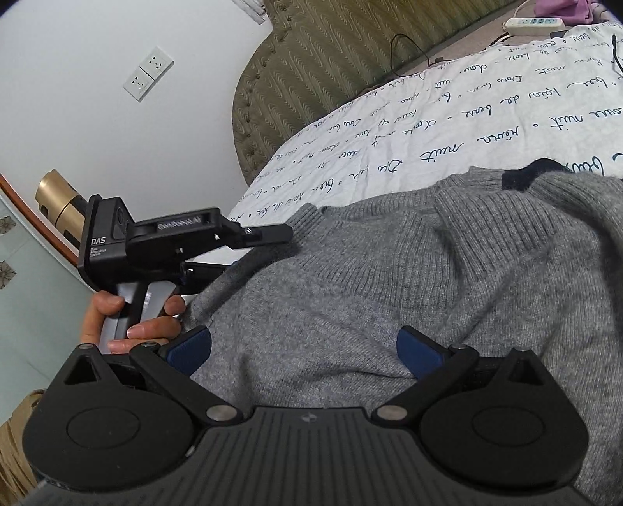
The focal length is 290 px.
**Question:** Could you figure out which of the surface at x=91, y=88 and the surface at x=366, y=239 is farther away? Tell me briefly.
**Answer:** the surface at x=91, y=88

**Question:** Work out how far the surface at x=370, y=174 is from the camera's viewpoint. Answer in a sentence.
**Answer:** The surface at x=370, y=174 sits about 29.8 cm away.

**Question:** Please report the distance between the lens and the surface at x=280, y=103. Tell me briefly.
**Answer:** 76.6 cm or so.

